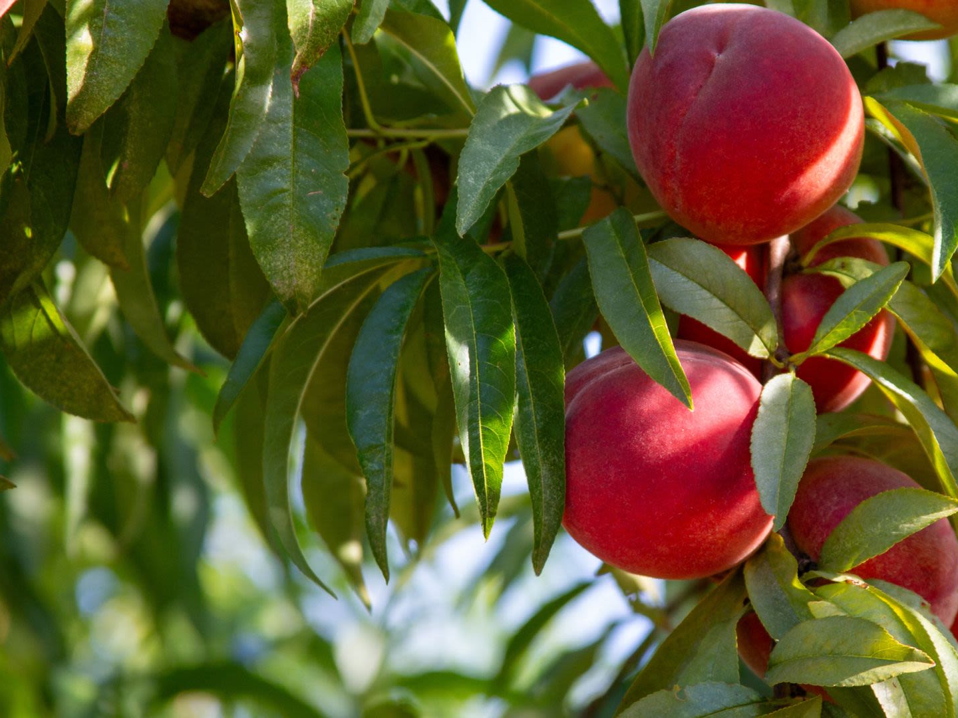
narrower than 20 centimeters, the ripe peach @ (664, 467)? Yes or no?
yes

